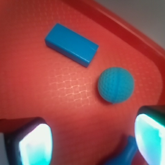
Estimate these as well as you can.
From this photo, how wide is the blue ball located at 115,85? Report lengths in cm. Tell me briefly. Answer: For the blue ball located at 115,85, the width is 3.8 cm.
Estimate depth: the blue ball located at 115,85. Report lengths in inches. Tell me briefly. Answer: The blue ball located at 115,85 sits 4.4 in from the camera.
